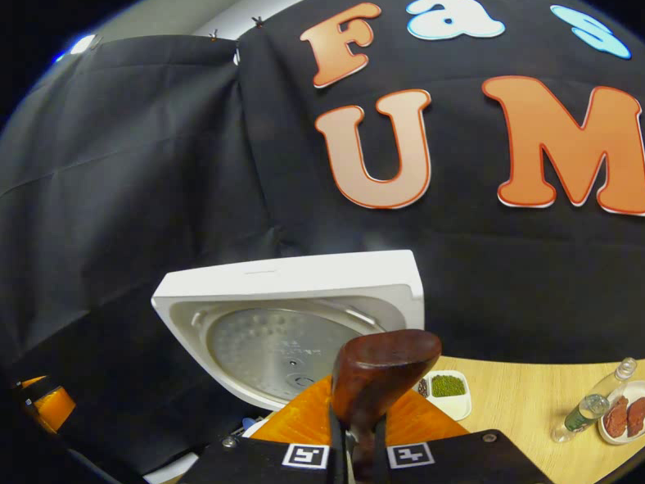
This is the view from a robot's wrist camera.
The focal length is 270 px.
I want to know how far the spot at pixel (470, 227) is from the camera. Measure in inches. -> 20.6 in
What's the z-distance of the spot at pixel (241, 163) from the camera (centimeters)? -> 86.0 cm
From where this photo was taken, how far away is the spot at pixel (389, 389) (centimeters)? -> 6.8 cm
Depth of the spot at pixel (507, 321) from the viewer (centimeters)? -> 51.9 cm
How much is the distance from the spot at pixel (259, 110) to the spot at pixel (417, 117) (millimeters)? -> 567 mm
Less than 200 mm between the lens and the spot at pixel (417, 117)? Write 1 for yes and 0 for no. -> 0
